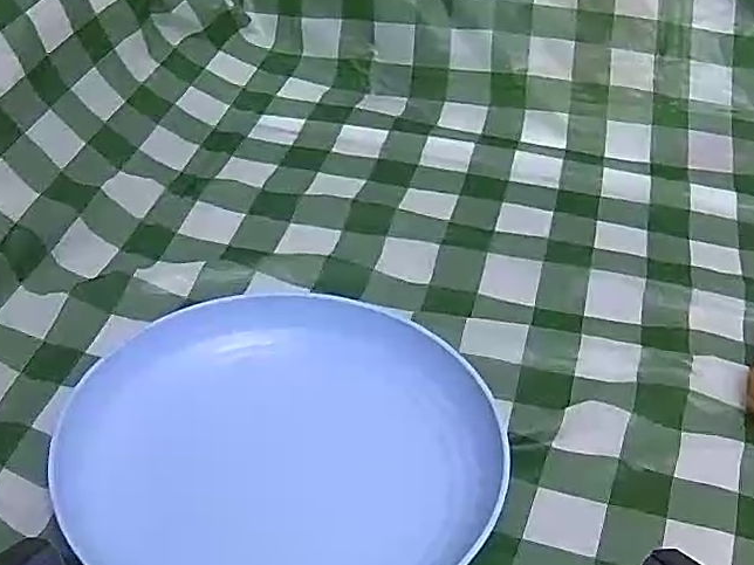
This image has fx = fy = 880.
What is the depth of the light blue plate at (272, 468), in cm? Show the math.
Real size ≈ 19.6 cm
Edges: (48, 469), (508, 469)
Size in the image = 508 − 48 = 460 px
Depth = focal length × real size ÷ size in the image = 880 × 19.6 ÷ 460 = 37.5 cm
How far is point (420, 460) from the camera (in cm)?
38.7
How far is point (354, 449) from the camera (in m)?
0.392
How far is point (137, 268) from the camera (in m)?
0.483
